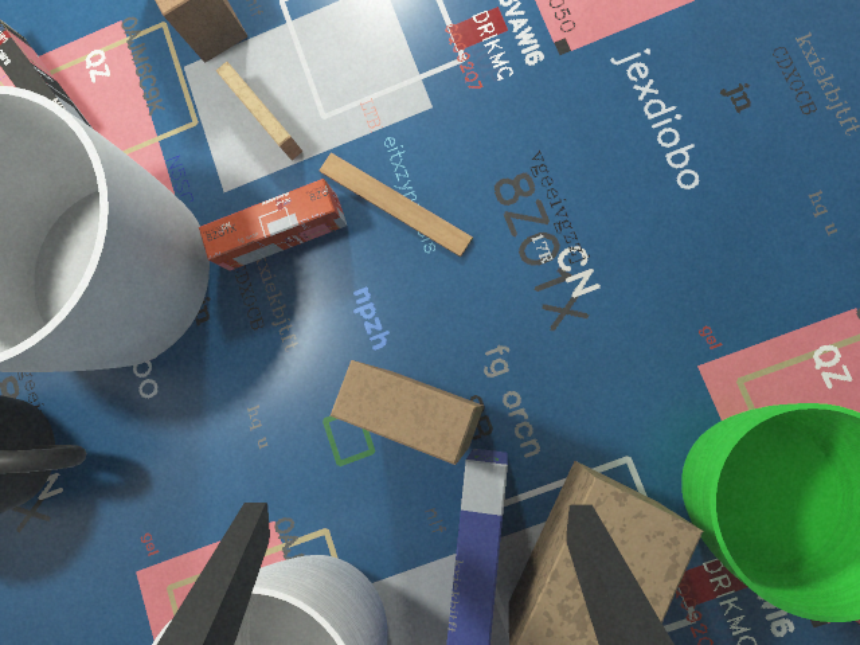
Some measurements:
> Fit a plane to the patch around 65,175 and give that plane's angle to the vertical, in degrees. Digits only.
6
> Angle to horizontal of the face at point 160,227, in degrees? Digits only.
87
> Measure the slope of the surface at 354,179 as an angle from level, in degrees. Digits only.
0
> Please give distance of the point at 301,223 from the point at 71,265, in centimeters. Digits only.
14.7
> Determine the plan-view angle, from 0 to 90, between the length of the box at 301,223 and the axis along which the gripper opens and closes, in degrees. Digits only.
20
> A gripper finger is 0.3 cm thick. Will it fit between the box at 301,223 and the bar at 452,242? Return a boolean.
true
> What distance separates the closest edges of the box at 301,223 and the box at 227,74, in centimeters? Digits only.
2.9
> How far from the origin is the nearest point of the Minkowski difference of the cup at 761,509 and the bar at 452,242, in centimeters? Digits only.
14.8
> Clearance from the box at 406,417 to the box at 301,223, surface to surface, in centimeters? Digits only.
8.5
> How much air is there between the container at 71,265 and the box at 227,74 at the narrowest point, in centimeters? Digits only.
6.0
